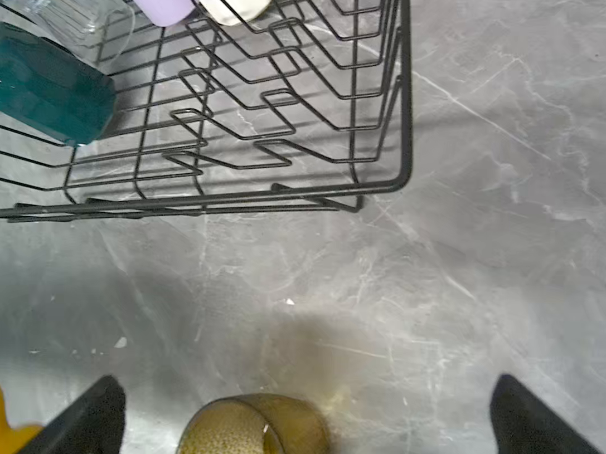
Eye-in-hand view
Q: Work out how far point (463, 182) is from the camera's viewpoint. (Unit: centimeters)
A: 25.9
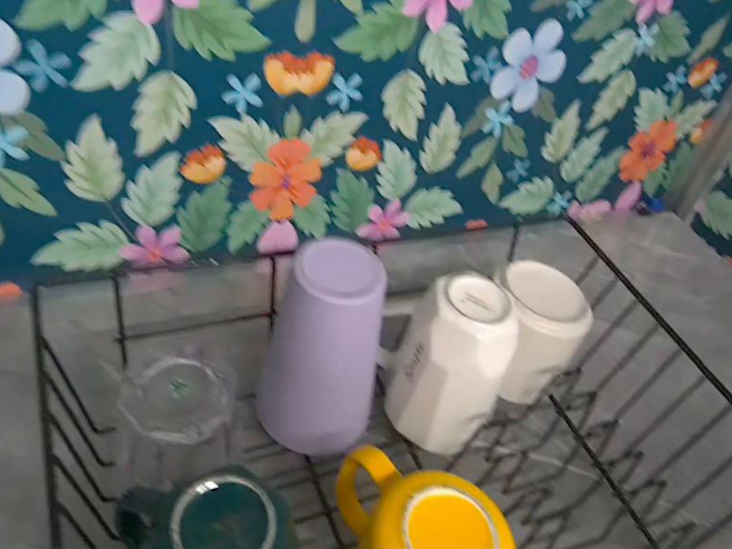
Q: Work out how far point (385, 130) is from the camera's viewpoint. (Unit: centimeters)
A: 60.5
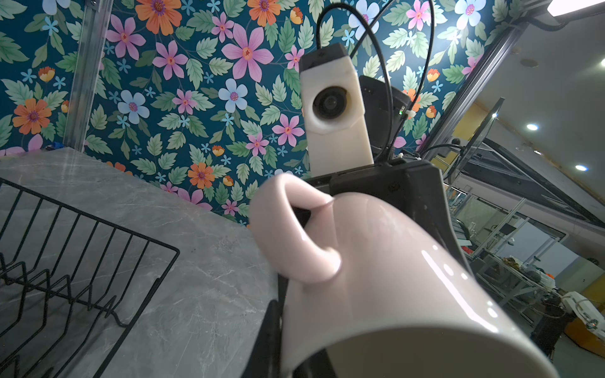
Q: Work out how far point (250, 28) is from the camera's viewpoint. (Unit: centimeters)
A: 58.4
